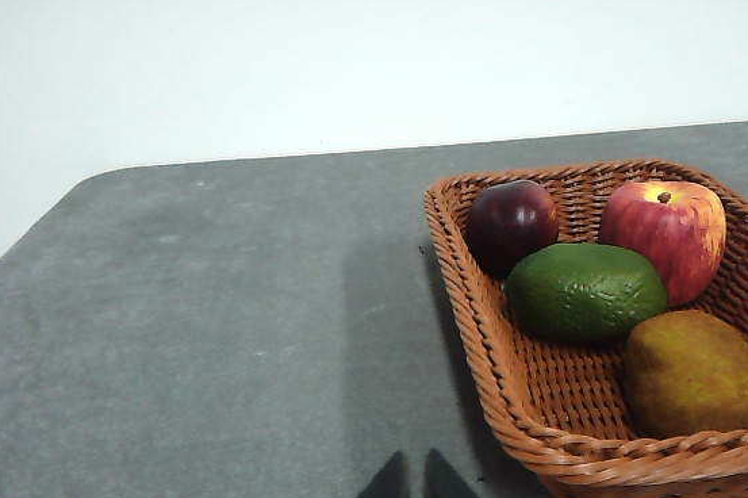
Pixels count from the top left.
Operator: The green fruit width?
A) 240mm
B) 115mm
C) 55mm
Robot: C
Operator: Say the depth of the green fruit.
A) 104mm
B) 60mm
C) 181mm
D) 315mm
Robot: D
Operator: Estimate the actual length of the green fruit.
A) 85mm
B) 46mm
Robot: A
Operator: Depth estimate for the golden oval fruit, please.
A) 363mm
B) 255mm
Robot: B
